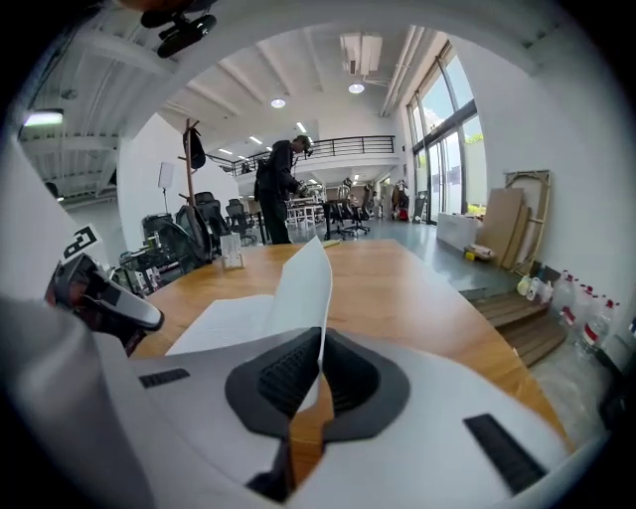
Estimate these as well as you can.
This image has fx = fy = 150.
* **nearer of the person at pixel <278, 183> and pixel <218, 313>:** Pixel <218, 313>.
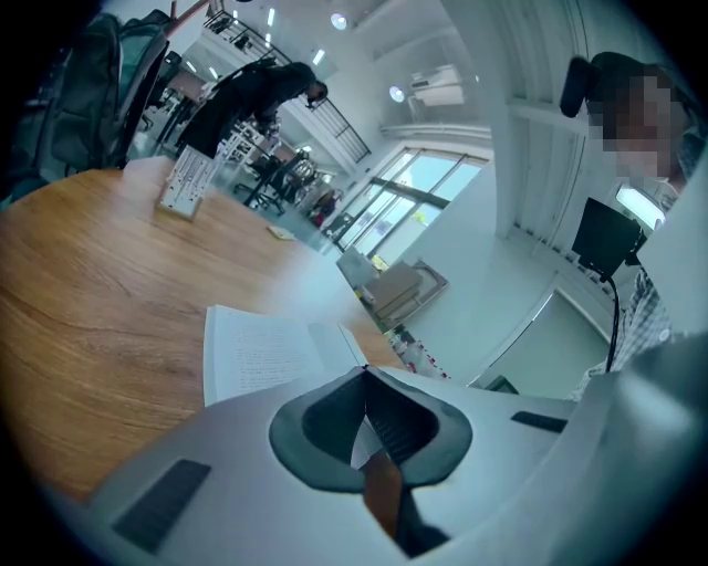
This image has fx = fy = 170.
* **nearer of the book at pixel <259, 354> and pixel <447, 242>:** The book at pixel <259, 354>.
